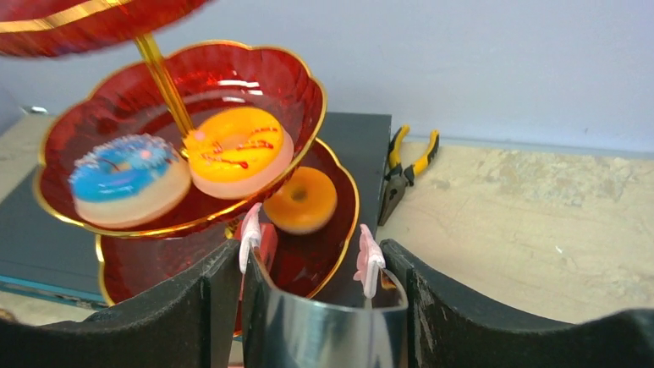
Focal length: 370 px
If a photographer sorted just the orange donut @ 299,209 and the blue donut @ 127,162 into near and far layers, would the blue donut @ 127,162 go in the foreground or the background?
The foreground.

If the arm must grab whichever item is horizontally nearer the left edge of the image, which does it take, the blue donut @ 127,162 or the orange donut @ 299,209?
The blue donut.

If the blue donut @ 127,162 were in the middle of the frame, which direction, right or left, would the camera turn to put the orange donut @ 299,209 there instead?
Right.

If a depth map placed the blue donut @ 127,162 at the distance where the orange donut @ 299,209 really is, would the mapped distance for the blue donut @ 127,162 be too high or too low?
Too high.

